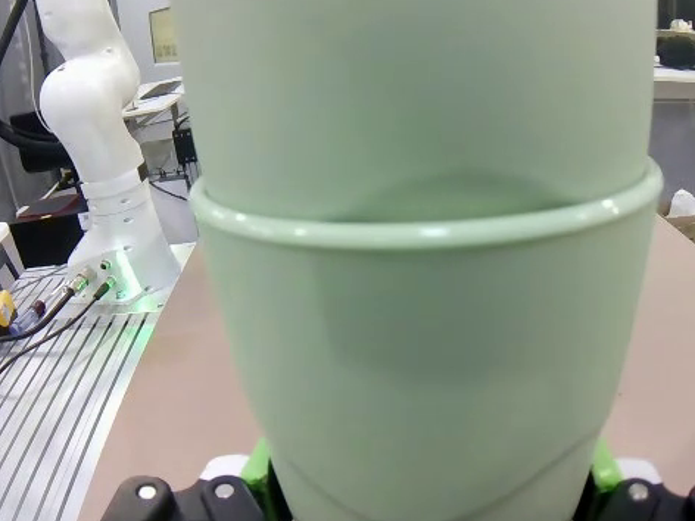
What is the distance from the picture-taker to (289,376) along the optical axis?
7.5 centimetres

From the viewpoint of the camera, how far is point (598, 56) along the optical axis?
2.08 inches

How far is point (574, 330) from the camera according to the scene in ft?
0.215

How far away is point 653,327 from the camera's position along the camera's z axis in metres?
0.412

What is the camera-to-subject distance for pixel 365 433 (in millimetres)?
74

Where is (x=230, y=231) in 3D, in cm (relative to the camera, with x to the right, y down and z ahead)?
(-1.5, -0.4, 6.8)

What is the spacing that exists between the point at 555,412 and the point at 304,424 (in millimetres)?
38

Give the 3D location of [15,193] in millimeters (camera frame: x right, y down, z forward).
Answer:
(-2887, -545, 3939)

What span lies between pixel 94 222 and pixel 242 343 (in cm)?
83.2

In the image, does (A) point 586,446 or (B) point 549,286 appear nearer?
(B) point 549,286

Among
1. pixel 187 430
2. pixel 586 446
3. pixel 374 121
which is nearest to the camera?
pixel 374 121

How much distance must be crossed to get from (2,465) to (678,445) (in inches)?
27.56

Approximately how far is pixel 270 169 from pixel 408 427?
0.039m

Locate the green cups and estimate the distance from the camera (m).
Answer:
[424, 315], 0.062 m

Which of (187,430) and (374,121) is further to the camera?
(187,430)

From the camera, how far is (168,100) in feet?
7.733

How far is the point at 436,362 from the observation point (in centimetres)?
6.5

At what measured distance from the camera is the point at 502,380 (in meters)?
0.067
